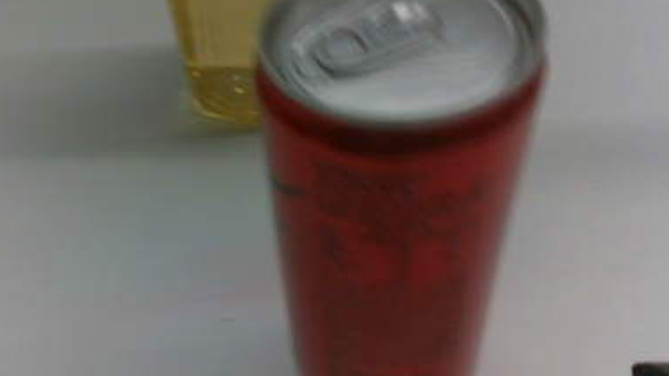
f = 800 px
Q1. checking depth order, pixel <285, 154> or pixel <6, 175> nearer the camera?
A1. Pixel <285, 154>

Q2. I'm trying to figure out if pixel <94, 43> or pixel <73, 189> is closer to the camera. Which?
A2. Pixel <73, 189>

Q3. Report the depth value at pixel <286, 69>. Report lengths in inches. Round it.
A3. 6 inches

